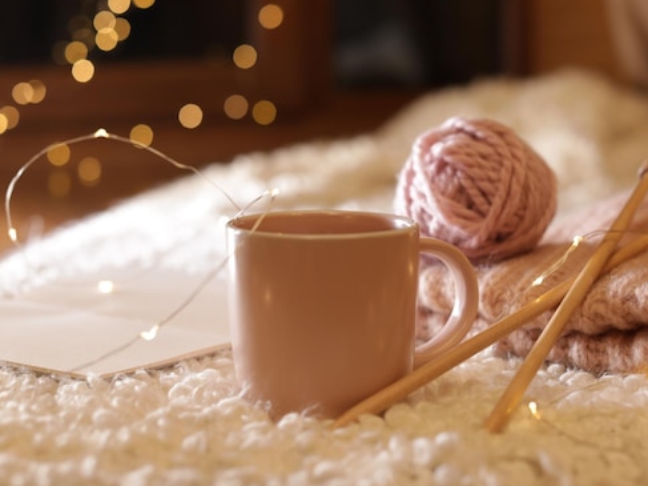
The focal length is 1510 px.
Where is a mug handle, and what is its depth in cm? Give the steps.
Location: (459, 301)
Edge pixels: (445, 352), (455, 246)
Apparent size = √((455 - 445)² + (352 - 246)²) = 106 px
Actual size ≈ 5.0 cm
Distance from the camera = focal length × actual size / apparent size = 1510 × 5.0 / 106 = 71.2 cm
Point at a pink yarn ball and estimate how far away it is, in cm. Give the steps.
Location: (478, 189)
Edge pixels: (407, 159), (551, 220)
Apparent size = √((551 - 407)² + (220 - 159)²) = 156 px
Actual size ≈ 8.3 cm
Distance from the camera = focal length × actual size / apparent size = 1510 × 8.3 / 156 = 80.3 cm
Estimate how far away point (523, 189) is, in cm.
79.8
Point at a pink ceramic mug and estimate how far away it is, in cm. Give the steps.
Location: (331, 306)
Edge pixels: (230, 328), (475, 277)
Apparent size = √((475 - 230)² + (328 - 277)²) = 250 px
Actual size ≈ 11.0 cm
Distance from the camera = focal length × actual size / apparent size = 1510 × 11.0 / 250 = 66.4 cm
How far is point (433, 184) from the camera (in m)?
0.797
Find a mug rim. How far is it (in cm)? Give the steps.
Location: (300, 213)
Edge pixels: (226, 224), (415, 224)
Apparent size = 415 - 226 = 189 px
Actual size ≈ 8.7 cm
Distance from the camera = focal length × actual size / apparent size = 1510 × 8.7 / 189 = 69.5 cm
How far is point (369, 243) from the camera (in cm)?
65.7
